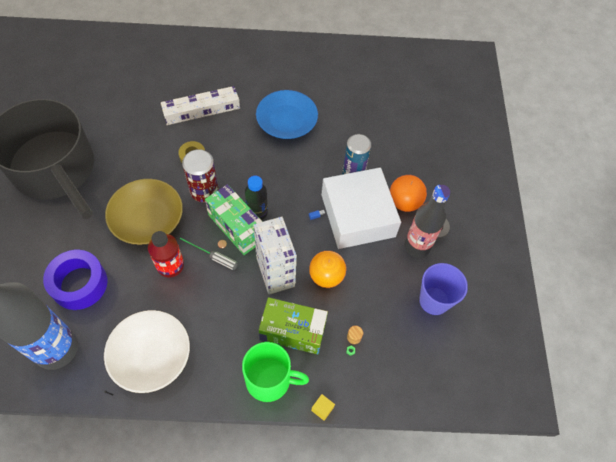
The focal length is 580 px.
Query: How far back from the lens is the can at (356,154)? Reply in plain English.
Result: In this image, the depth of the can at (356,154) is roughly 1.26 meters.
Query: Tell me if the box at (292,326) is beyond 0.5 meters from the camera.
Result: yep
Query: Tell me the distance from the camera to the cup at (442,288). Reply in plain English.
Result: The depth of the cup at (442,288) is 1.24 meters.
